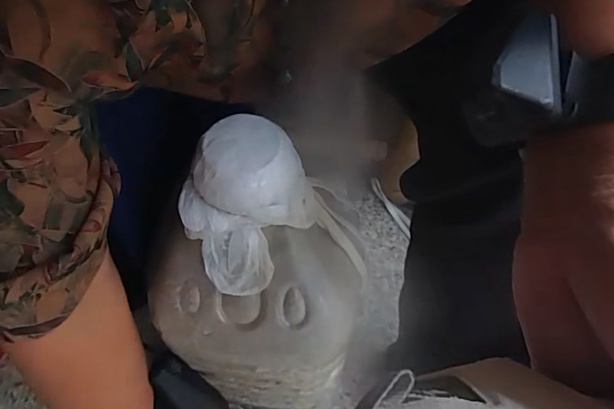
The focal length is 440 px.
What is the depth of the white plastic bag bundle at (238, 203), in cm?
30.2
